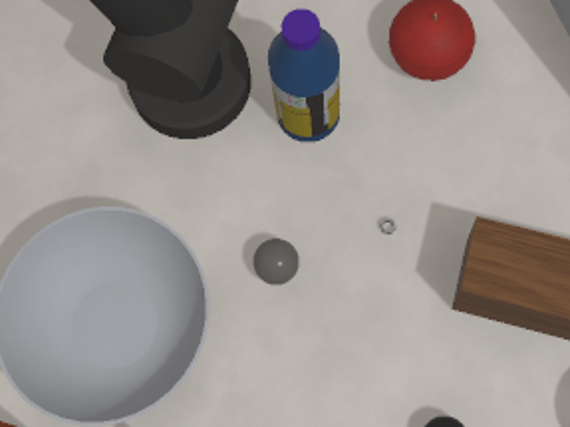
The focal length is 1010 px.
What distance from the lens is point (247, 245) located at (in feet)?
2.961

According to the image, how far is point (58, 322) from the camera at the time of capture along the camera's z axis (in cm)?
88.5

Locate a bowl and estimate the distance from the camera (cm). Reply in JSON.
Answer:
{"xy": [100, 316], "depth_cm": 88.7}

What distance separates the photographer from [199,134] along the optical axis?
3.019 ft

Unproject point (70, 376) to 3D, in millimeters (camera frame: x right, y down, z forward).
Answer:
(-181, 136, 866)

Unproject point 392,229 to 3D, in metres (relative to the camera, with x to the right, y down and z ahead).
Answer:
(0.094, 0.013, 0.892)

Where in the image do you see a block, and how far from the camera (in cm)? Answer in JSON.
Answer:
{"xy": [561, 286], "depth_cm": 80.2}

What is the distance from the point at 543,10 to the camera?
95.3 centimetres

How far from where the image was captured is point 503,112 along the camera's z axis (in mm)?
925

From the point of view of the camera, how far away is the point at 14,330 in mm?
854

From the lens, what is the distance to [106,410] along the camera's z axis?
0.836 m

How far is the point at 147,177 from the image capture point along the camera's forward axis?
92.6 centimetres
